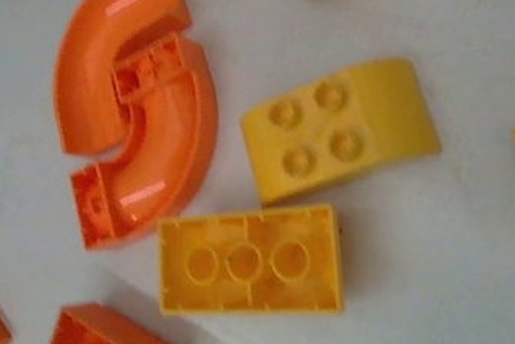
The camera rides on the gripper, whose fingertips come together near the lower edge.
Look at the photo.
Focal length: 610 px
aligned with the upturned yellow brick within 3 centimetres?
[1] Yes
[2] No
[2] No
